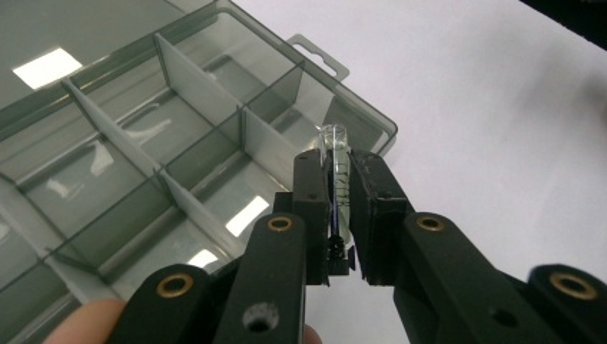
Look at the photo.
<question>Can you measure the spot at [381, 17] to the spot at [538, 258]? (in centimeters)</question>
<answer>21.6 centimeters</answer>
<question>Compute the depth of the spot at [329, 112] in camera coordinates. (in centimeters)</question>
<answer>18.6 centimeters</answer>
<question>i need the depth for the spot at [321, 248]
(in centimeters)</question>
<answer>7.9 centimeters</answer>
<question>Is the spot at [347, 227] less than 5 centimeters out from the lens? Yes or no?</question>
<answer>No</answer>
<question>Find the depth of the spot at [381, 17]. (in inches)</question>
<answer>10.5 inches</answer>
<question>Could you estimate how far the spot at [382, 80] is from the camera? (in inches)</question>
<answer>9.2 inches</answer>
